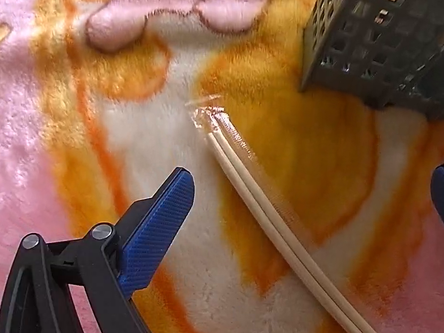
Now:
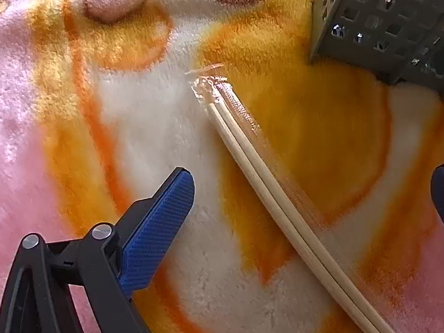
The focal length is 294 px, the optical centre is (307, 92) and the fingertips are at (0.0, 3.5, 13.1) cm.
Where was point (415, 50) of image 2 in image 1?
[401, 77]
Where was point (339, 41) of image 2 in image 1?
[328, 70]
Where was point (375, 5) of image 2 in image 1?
[362, 38]
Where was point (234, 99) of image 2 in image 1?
[230, 128]
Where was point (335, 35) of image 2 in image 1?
[325, 65]
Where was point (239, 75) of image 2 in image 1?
[235, 104]
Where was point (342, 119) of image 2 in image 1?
[332, 143]
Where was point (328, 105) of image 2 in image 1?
[318, 131]
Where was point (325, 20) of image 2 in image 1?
[315, 51]
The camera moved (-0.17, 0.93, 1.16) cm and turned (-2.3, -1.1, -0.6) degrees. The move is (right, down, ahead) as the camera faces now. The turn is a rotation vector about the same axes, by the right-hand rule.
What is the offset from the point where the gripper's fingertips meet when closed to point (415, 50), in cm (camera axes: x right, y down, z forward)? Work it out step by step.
Match in image 1: (401, 77)
Lens distortion: too large to triangulate
Depth by eye ≈ 17.0 cm
Right of the camera ≈ 6.6 cm
Down from the camera ≈ -2.6 cm
Offset = (right, down, depth) - fingertips = (6.6, -2.6, 17.0) - (0.0, 3.5, 13.1) = (6.6, -6.1, 3.9) cm
Between the fingers? no
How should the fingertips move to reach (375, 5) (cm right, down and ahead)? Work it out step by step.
Match in image 1: (362, 38)
Lens distortion: too large to triangulate
Depth by eye ≈ 14.8 cm
Right of the camera ≈ 3.6 cm
Down from the camera ≈ -4.6 cm
Offset = (right, down, depth) - fingertips = (3.6, -4.6, 14.8) - (0.0, 3.5, 13.1) = (3.6, -8.1, 1.7) cm
Between the fingers? no
